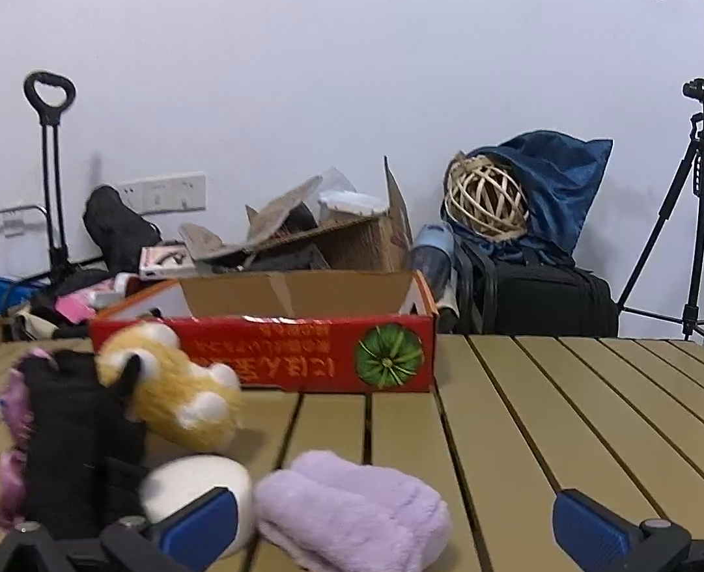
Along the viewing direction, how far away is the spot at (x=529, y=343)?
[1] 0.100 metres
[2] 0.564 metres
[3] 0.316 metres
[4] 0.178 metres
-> [2] 0.564 metres
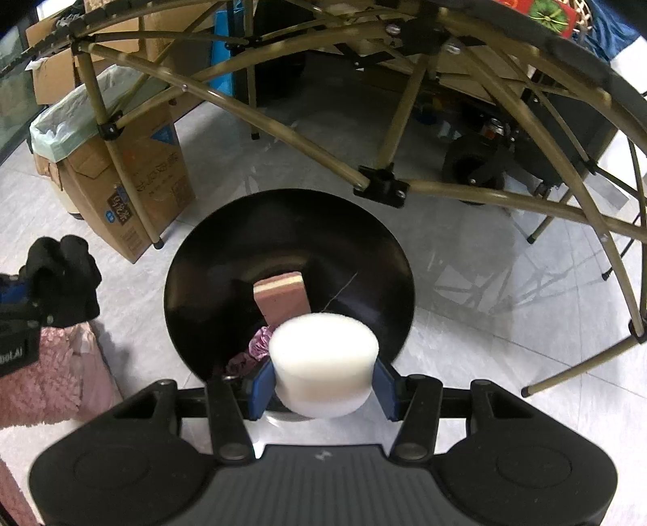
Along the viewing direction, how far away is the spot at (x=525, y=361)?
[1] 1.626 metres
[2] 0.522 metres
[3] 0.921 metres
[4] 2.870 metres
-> [2] 0.522 metres
